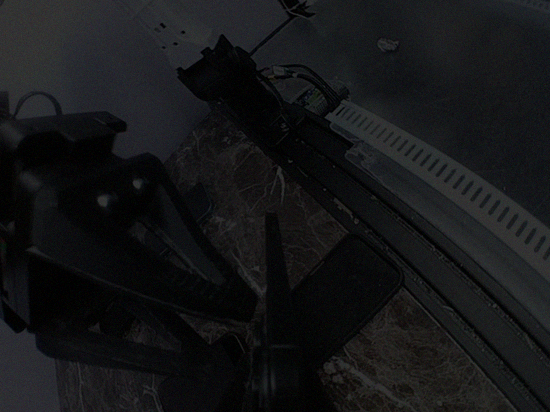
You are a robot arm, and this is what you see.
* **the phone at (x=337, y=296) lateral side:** right
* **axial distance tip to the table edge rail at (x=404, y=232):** 16.1 centimeters
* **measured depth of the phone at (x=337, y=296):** 25.9 centimeters
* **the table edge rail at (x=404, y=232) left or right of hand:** right
